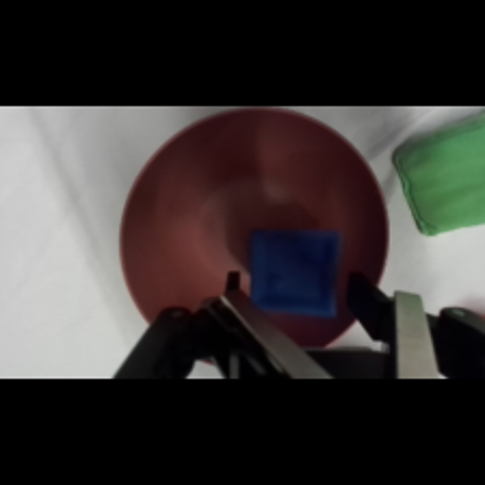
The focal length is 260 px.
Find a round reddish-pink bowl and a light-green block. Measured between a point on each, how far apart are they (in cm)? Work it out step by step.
Round reddish-pink bowl: pixel (185, 232), depth ≈ 21.3 cm
Light-green block: pixel (447, 185), depth ≈ 20.3 cm
Difference across the image ≈ 20.8 cm
Depth difference = 21.3 - 20.3 = 1.0 cm
Distance = √(difference across the image² + depth difference²) = √(20.8² + 1.0²) = 20.8 cm
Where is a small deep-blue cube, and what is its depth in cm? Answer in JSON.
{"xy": [295, 271], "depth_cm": 18.1}
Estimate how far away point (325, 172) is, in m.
0.188
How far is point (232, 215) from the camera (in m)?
0.219
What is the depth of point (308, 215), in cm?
22.1
